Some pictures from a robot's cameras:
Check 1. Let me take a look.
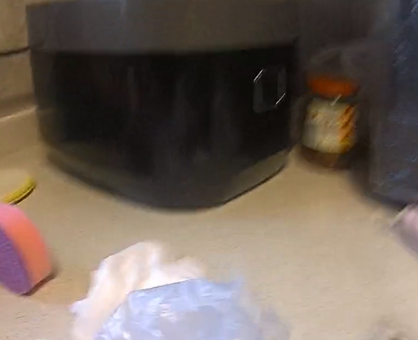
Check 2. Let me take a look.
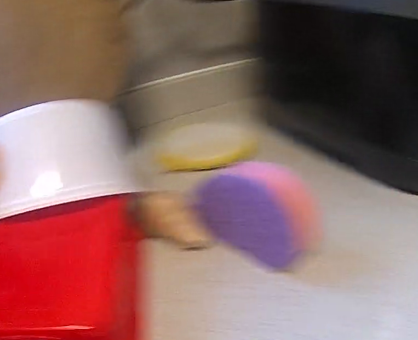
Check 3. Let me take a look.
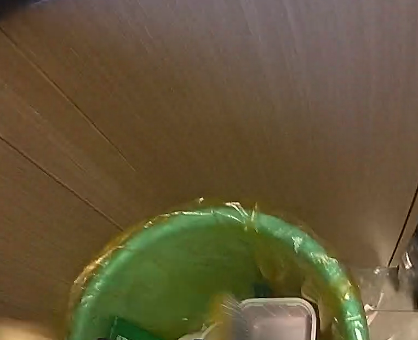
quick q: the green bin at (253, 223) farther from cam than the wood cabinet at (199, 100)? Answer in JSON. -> {"estimate": true}
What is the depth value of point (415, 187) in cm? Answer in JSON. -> {"estimate_cm": 46.0}
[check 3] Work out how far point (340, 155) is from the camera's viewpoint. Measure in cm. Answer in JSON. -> {"estimate_cm": 41.8}
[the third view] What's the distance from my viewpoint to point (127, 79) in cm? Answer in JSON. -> {"estimate_cm": 34.0}
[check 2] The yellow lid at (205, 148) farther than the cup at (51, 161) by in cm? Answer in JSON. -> {"estimate_cm": 19.7}
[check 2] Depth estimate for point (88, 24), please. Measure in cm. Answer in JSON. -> {"estimate_cm": 39.3}
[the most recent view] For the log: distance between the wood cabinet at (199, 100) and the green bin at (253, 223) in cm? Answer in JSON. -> {"estimate_cm": 13.9}
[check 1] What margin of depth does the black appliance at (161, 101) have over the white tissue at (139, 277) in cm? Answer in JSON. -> {"estimate_cm": 10.9}
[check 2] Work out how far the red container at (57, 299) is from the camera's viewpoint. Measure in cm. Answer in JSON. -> {"estimate_cm": 20.0}
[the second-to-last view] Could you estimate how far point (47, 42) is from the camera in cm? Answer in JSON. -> {"estimate_cm": 38.5}
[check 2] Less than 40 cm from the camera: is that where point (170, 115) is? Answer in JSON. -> {"estimate": false}
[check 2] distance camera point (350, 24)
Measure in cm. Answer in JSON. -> {"estimate_cm": 34.6}
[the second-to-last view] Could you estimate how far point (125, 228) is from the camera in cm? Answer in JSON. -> {"estimate_cm": 27.0}
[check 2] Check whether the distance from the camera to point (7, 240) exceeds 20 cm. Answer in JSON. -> {"estimate": true}
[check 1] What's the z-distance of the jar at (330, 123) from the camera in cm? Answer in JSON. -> {"estimate_cm": 50.0}
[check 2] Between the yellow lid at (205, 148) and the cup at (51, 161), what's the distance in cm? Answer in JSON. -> {"estimate_cm": 22.3}
